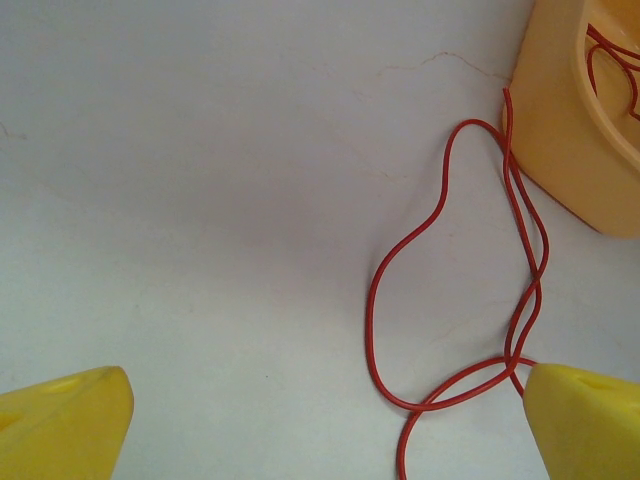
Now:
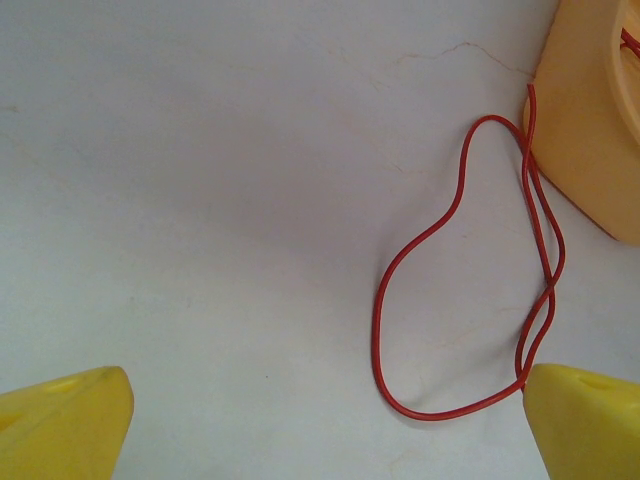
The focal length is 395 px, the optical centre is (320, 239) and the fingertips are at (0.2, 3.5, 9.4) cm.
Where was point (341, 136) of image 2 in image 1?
[328, 147]
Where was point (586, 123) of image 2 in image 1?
[559, 123]
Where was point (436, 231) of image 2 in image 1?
[423, 232]
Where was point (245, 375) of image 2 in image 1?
[245, 375]
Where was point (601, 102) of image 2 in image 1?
[571, 102]
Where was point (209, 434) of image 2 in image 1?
[212, 431]
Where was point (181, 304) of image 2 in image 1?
[182, 310]
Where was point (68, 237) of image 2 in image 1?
[76, 251]
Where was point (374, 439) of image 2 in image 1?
[371, 430]
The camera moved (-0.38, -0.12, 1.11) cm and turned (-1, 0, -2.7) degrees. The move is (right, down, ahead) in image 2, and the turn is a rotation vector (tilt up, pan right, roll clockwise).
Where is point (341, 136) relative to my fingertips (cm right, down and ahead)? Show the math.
Match in image 1: (328, 147)
Lens distortion: small
With the camera's turn undone = (328, 147) rotated by (1, 0, 2.7) degrees = (333, 140)
Parallax in x = 333 - 341 = -8 px, too small to triangulate
Estimated depth ≈ 19.3 cm
Right of the camera = (x - centre x) · depth / focal length = (341 - 320) · 19.3 / 395 = 1.0 cm
Down from the camera = (y - centre y) · depth / focal length = (136 - 239) · 19.3 / 395 = -5.0 cm
From the fingertips = (right, down, depth) - fingertips = (1.0, -5.0, 19.3) - (0.2, 3.5, 9.4) = (0.8, -8.5, 9.9) cm
Between the fingers? no
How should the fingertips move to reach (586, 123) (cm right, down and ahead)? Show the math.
Match in image 1: (559, 123)
Lens distortion: small
With the camera's turn undone = (559, 123) rotated by (1, 0, 2.7) degrees = (566, 127)
Parallax in x = 566 - 586 = -20 px
Pixels from centre = 566 - 320 = 246 px
Depth = (focal length · move right - pixels from centre · move ahead) / parallax = (395 · (-0.38) - 246 · 1.11) / (-20) = (-150.1 - 273.06) / (-20) = -423.16 / (-20) = 21.2 cm
Right of the camera ≈ 14.5 cm
Down from the camera ≈ -6.3 cm
From the fingertips = (right, down, depth) - fingertips = (14.5, -6.3, 21.2) - (0.2, 3.5, 9.4) = (14.3, -9.8, 11.8) cm
Between the fingers? no
